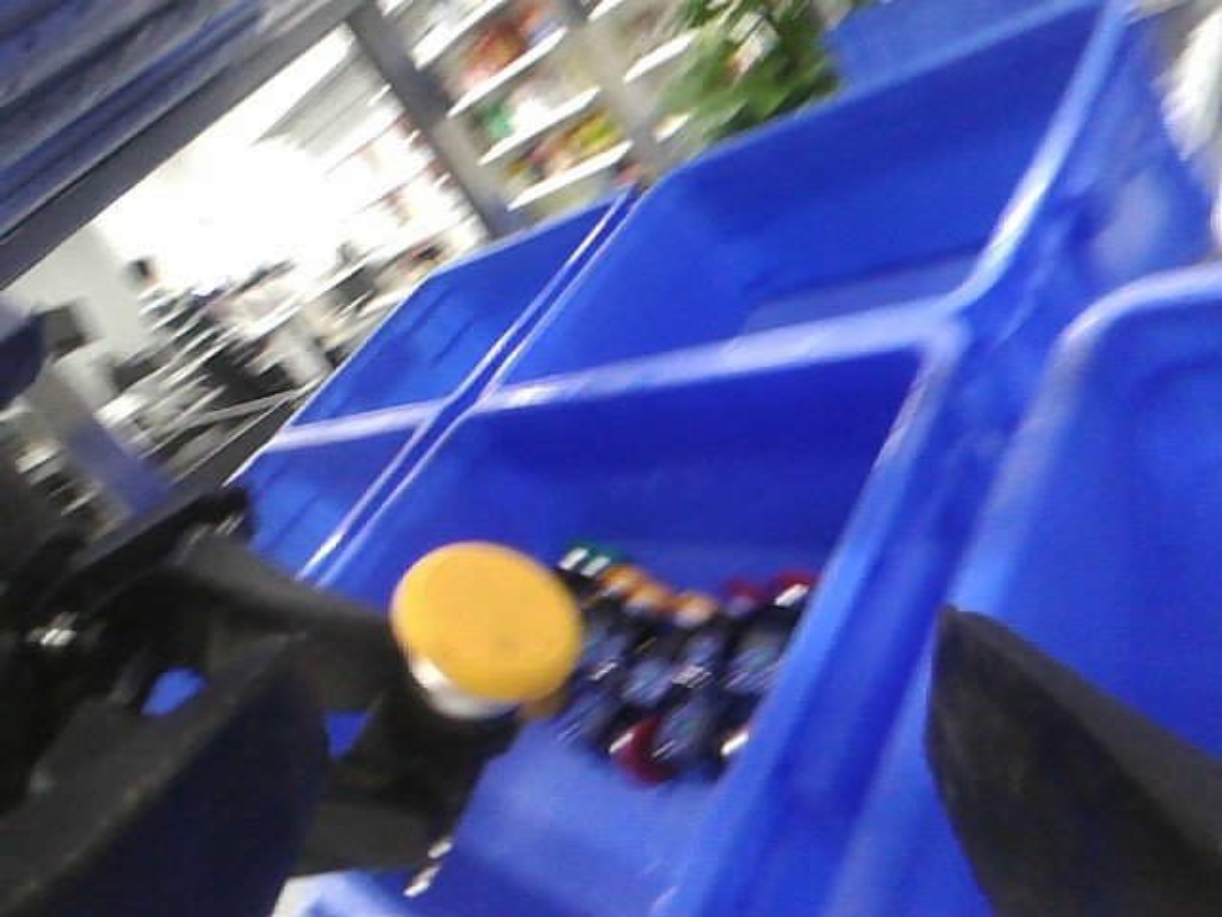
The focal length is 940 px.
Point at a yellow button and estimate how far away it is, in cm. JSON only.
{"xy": [478, 610], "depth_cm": 19.1}
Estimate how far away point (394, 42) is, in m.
1.248
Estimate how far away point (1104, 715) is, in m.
0.087
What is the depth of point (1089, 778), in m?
0.082
